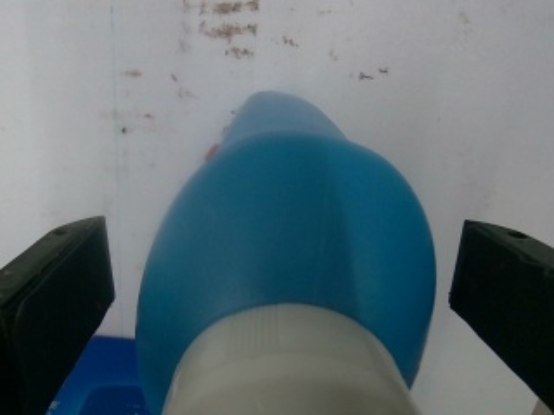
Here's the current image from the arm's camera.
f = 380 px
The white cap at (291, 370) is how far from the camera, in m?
About 0.040 m.
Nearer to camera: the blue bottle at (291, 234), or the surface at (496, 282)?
The blue bottle at (291, 234).
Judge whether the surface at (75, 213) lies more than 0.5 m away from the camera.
No.
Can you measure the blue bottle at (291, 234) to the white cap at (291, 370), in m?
About 0.020 m.
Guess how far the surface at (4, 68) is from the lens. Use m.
About 0.193 m.
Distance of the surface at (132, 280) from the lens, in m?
About 0.236 m.
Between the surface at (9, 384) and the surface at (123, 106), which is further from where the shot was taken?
The surface at (123, 106).
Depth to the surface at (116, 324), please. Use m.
About 0.247 m.
